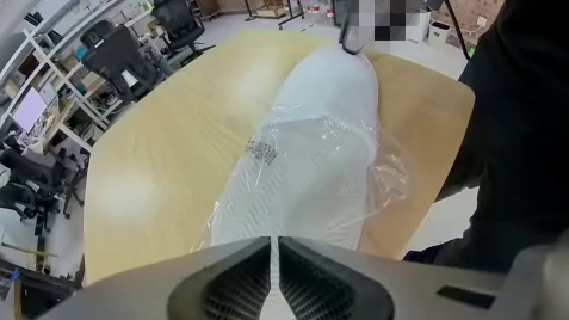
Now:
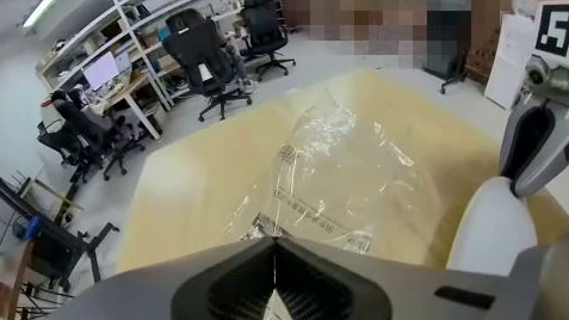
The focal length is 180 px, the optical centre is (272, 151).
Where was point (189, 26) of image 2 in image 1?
[103, 38]
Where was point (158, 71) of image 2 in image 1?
[84, 92]
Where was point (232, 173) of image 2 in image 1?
[151, 123]
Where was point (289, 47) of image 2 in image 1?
[207, 34]
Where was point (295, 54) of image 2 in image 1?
[214, 39]
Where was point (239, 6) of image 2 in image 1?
[149, 6]
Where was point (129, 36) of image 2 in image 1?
[47, 65]
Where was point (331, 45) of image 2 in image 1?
[247, 24]
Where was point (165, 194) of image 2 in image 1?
[109, 159]
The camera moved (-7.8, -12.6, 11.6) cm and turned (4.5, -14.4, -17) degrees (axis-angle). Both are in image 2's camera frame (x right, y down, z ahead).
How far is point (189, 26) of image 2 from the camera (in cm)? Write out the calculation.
Match in image 1: (103, 38)
Lens distortion: too large to triangulate
Depth ≈ 129.2 cm
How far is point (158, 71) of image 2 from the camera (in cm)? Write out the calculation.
Match in image 1: (84, 92)
Lens distortion: too large to triangulate
Depth ≈ 253.0 cm
